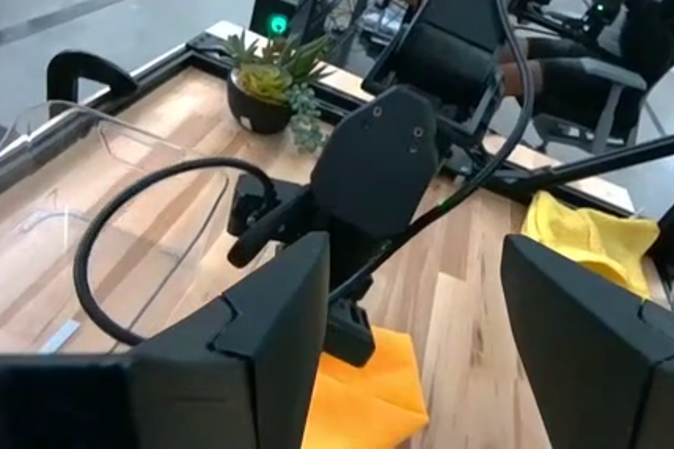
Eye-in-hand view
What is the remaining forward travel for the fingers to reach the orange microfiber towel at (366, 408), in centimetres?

21.7

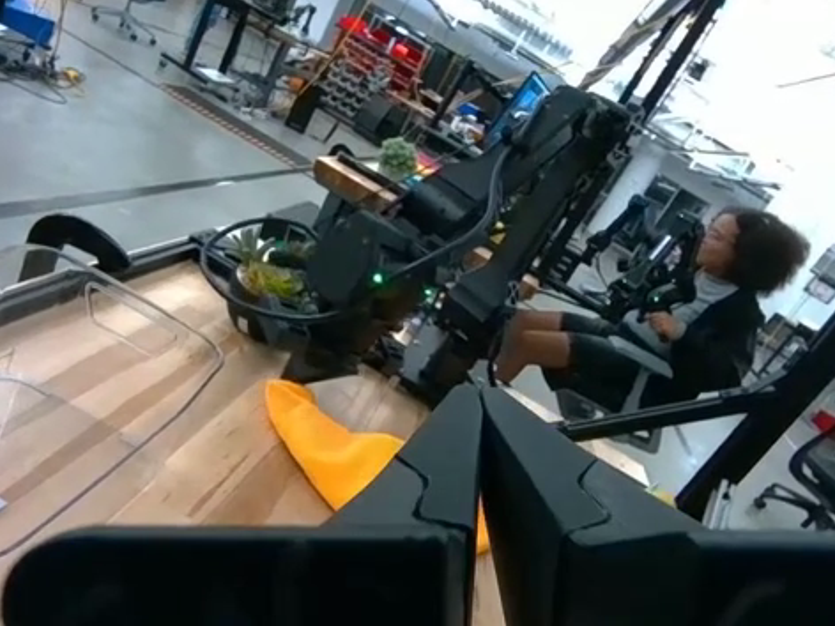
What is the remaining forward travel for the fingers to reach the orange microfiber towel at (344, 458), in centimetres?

34.8

